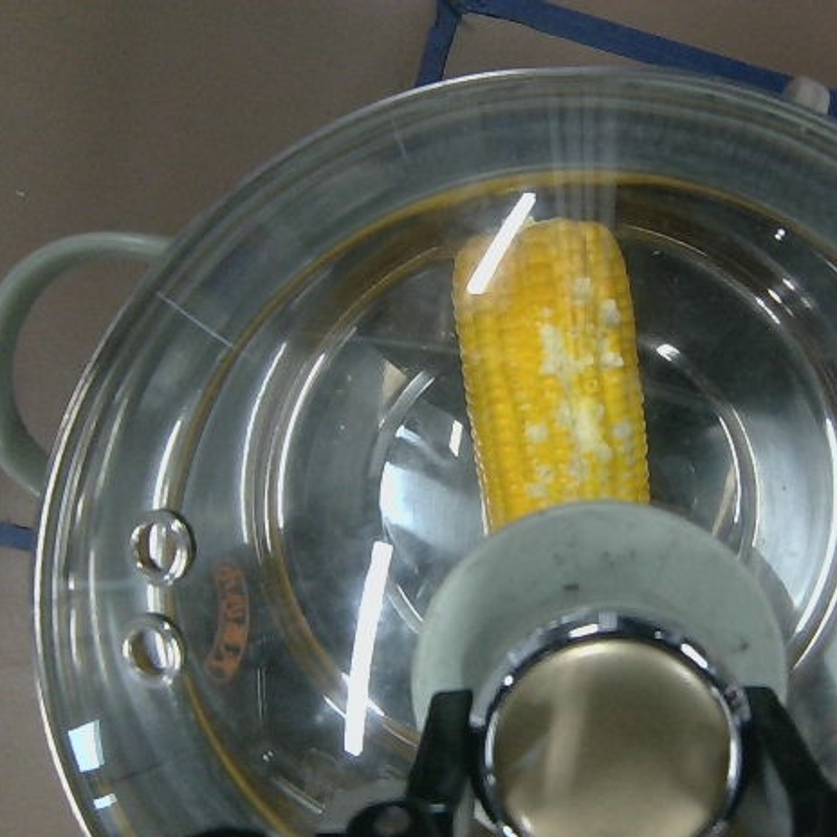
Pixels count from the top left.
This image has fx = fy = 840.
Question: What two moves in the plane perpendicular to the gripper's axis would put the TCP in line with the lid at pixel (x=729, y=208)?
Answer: 3.2 cm to the right, then 10.5 cm up.

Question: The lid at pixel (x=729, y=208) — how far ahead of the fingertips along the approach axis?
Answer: 4.8 cm.

